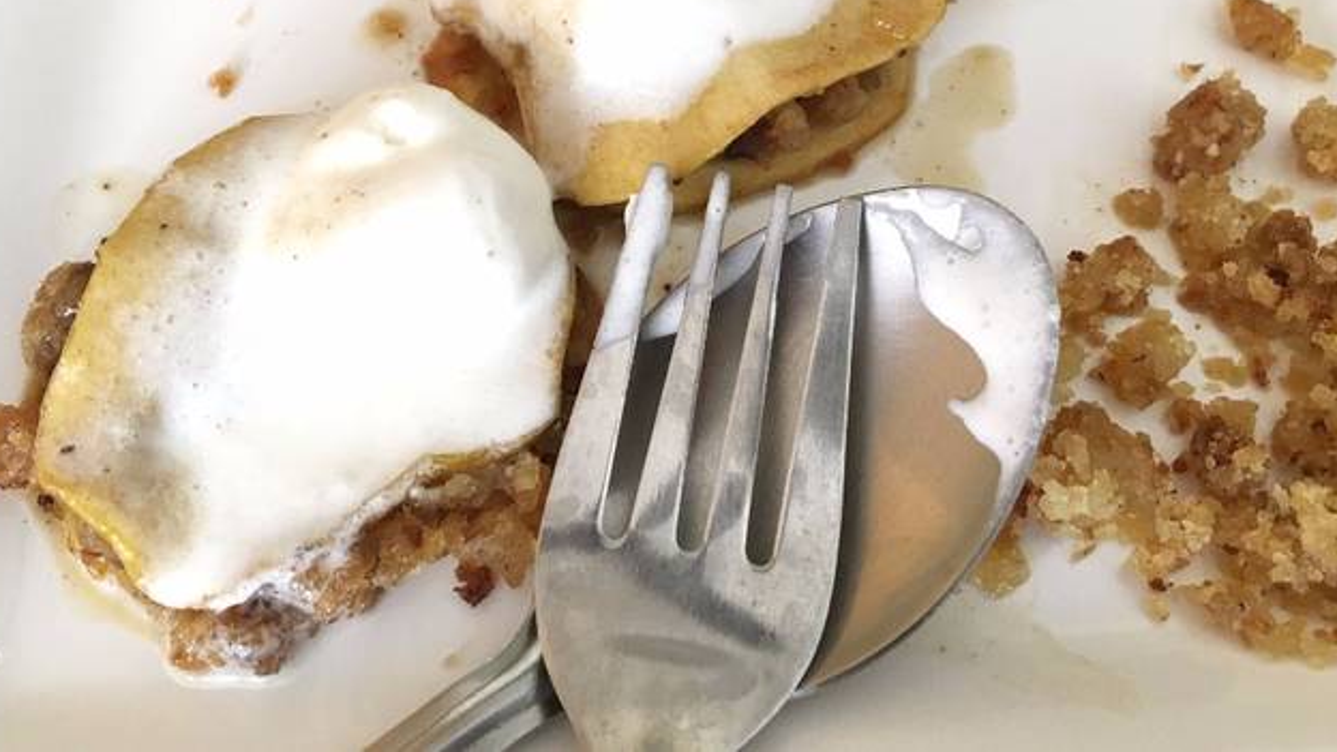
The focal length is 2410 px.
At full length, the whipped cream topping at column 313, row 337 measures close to 5.5 cm.
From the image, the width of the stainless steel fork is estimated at 2.8 cm.
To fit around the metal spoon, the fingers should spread 3.9 cm.
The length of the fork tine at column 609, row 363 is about 3.7 cm.
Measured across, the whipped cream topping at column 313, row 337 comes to 3.9 cm.
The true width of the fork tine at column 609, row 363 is 0.4 cm.
